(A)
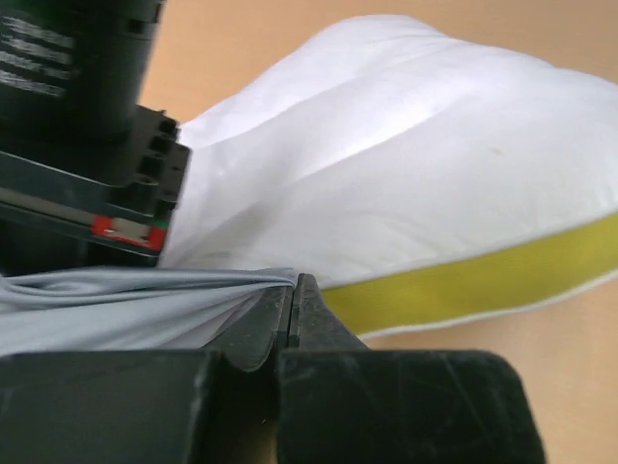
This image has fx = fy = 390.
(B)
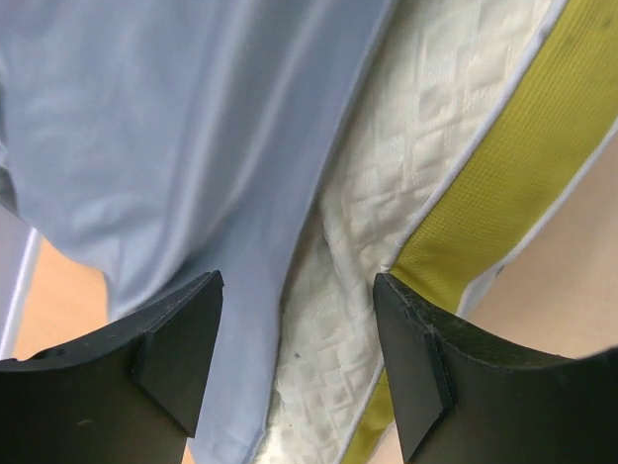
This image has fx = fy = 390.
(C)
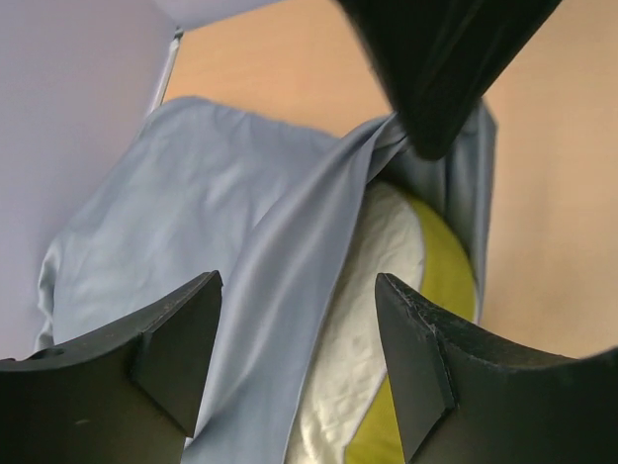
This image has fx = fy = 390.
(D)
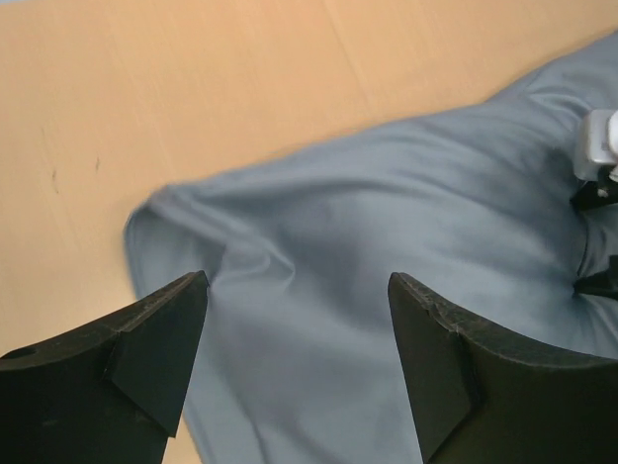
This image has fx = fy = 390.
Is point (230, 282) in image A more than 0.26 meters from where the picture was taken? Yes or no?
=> No
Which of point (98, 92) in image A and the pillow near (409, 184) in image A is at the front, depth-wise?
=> Point (98, 92) in image A
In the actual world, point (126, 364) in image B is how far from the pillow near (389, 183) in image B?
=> Approx. 0.10 meters
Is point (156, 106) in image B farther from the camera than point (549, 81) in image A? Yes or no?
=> Yes
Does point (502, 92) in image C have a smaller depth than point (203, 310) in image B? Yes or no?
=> No
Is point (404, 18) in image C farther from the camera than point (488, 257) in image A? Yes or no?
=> No
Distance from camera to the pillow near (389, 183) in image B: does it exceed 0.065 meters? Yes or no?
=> Yes
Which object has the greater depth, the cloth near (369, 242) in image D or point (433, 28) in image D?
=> Point (433, 28) in image D
